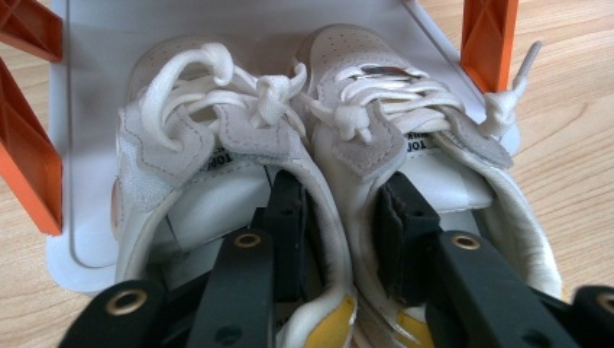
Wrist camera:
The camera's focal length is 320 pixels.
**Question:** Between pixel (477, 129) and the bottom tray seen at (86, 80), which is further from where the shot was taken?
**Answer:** the bottom tray seen at (86, 80)

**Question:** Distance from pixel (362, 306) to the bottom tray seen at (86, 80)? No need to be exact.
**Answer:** 19 cm

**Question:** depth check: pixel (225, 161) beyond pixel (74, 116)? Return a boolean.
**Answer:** false

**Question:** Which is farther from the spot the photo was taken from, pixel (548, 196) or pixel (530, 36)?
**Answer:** pixel (530, 36)

